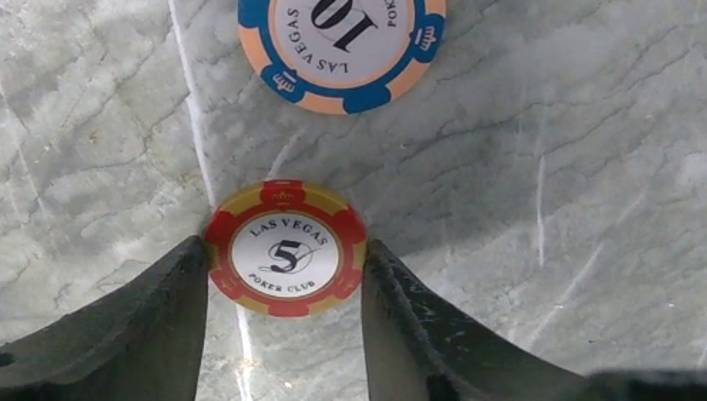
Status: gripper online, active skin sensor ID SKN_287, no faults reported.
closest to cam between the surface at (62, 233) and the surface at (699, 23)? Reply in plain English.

Checking the surface at (62, 233) against the surface at (699, 23), the one with less depth is the surface at (699, 23).

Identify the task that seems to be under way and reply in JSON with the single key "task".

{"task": "picking up or placing a poker chip with a gripper"}

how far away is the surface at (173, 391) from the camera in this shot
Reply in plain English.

The surface at (173, 391) has a depth from the camera of 10.0 centimeters.

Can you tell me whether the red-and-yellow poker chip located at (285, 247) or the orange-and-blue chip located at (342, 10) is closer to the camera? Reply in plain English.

Of the red-and-yellow poker chip located at (285, 247) and the orange-and-blue chip located at (342, 10), the camera is closer to the orange-and-blue chip.

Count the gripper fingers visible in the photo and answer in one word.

Two

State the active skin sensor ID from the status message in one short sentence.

The active skin sensor ID is SKN_287.

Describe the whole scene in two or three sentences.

Two dark gripper fingers are positioned on either side of a red-and-yellow poker chip marked 5. Another chip, blue and peach and marked 10, is partly visible at the top edge. The surface is grey and marble-like, with white streaks and dark veins.

